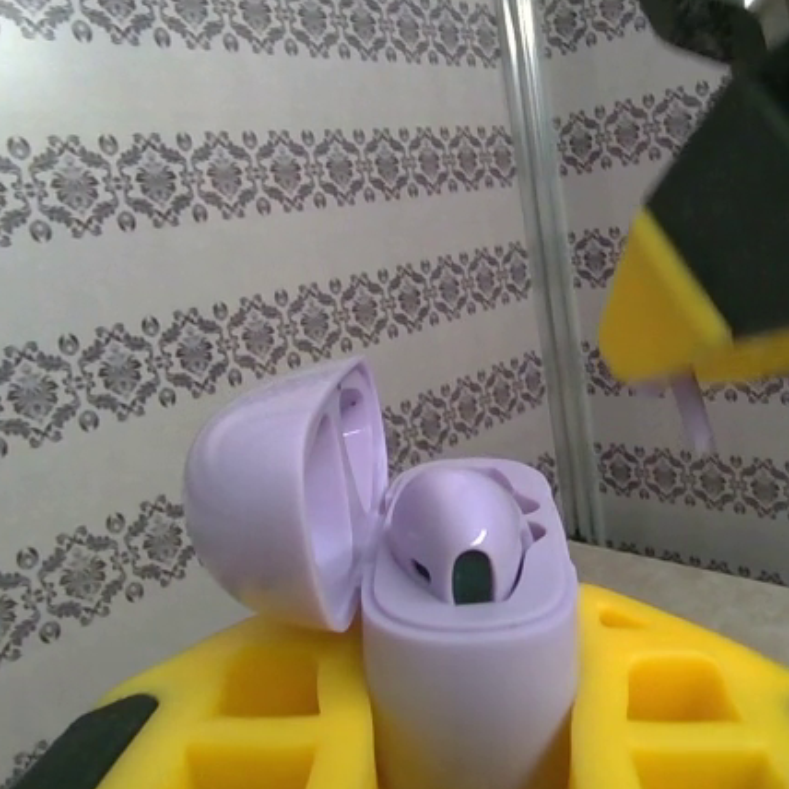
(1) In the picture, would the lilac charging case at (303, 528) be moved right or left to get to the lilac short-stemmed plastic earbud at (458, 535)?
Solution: right
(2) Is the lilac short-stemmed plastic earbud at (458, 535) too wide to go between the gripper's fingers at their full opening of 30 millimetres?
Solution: No
